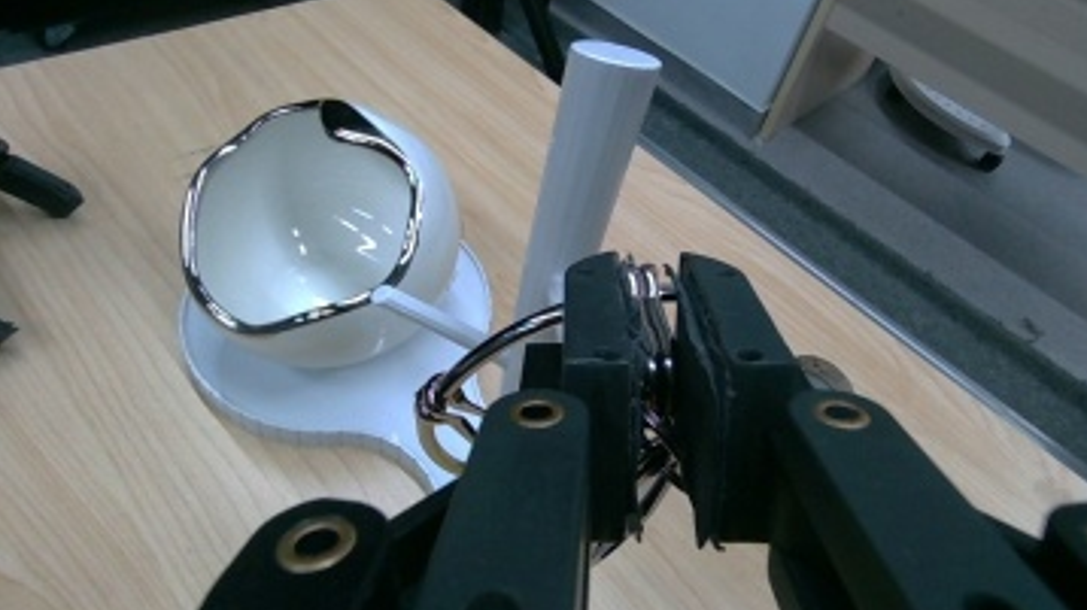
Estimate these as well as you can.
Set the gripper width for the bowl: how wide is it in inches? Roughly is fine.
5
